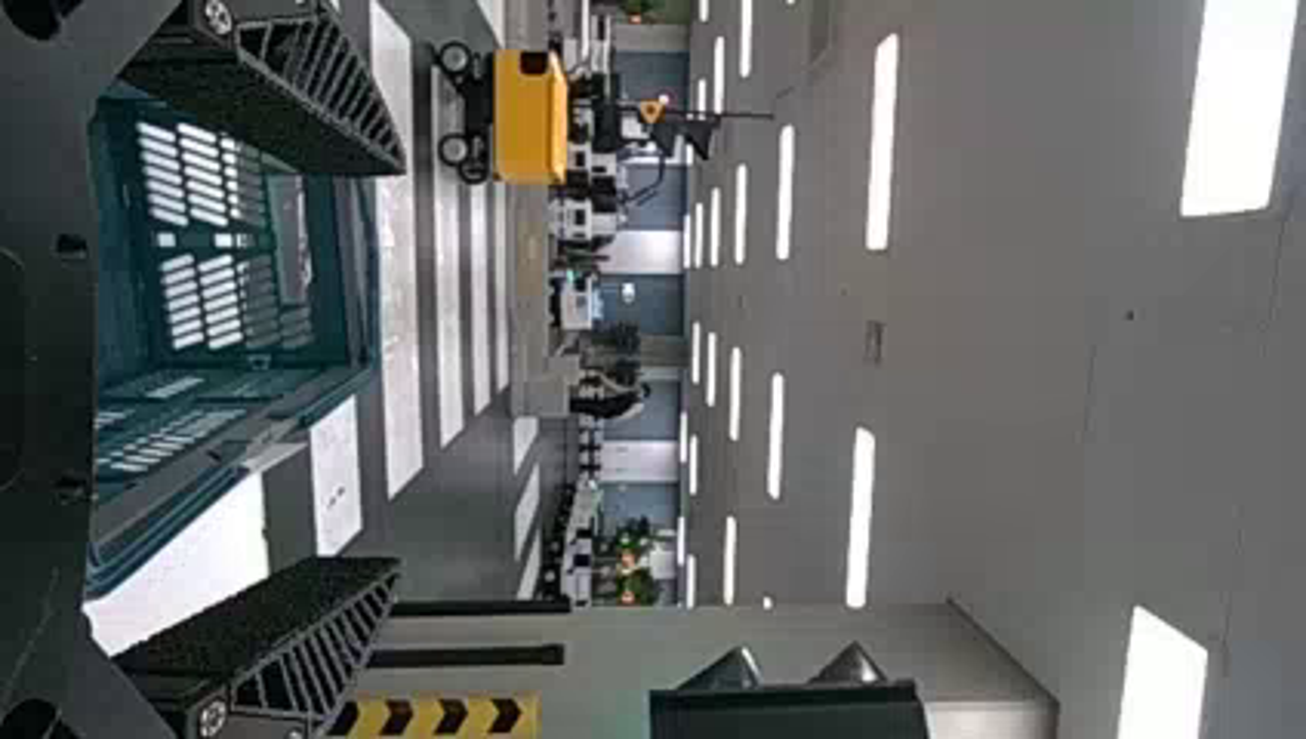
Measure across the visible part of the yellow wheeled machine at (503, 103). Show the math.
True span ≈ 73.5 cm
Opposite edges: (503, 50), (503, 180)
Span in pixels = 180 − 50 = 130 px
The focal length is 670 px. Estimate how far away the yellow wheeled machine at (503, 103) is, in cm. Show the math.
Depth = focal length × true span ÷ span in pixels = 670 × 73.5 ÷ 130 = 378.8 cm
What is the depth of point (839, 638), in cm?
288.2
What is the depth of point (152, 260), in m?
0.458
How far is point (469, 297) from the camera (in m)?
4.703
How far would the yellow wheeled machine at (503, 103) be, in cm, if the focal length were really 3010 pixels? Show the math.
Depth = focal length × true span ÷ span in pixels = 3010 × 73.5 ÷ 130 = 1701.8 cm
